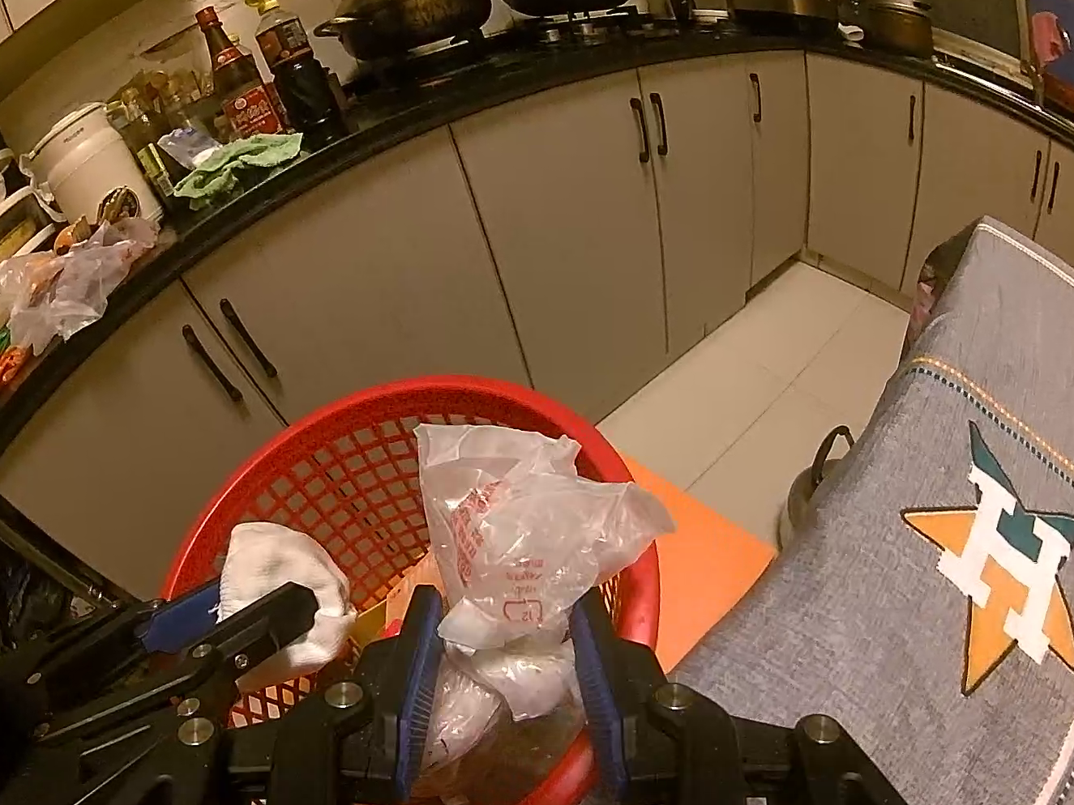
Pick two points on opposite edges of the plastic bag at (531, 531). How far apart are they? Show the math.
Physical span ~ 6.1 cm
Edge pixels: (431, 538), (673, 522)
Span in the image = sqrt((673 - 431)**2 + (538 - 522)**2) = 243 px
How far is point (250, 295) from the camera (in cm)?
52.5
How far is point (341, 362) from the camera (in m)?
0.658
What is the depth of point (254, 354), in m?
0.557
